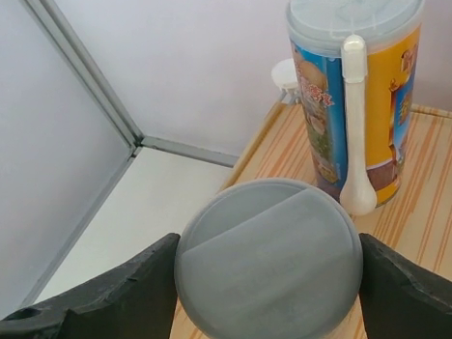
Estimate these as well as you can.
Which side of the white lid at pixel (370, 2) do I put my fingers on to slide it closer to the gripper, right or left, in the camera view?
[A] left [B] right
B
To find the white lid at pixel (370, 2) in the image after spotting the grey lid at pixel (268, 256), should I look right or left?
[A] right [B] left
A
